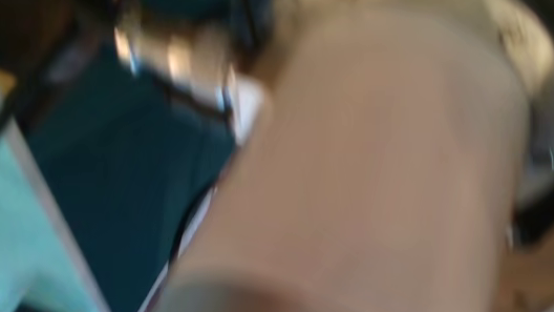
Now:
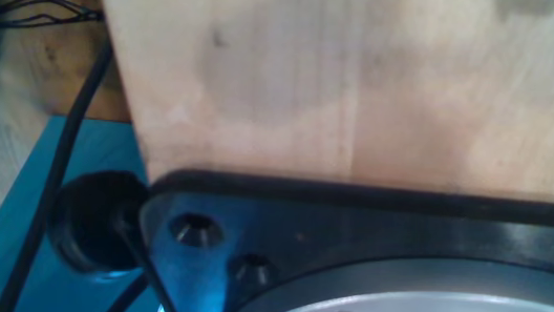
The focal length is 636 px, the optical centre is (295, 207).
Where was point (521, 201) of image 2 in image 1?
out of view
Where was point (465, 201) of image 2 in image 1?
out of view
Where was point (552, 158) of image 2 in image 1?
out of view
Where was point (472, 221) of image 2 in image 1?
out of view
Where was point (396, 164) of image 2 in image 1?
out of view
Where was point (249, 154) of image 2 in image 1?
out of view
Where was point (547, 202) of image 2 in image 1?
out of view
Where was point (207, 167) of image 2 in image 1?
out of view
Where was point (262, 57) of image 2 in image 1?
out of view
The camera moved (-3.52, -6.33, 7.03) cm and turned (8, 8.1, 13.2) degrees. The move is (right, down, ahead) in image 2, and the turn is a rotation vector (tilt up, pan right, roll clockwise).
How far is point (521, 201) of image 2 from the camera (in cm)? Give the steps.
Match in image 1: out of view, so can't triangulate
Depth ≈ 13.2 cm
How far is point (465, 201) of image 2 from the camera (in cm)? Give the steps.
Match in image 1: out of view, so can't triangulate
Depth ≈ 13.2 cm
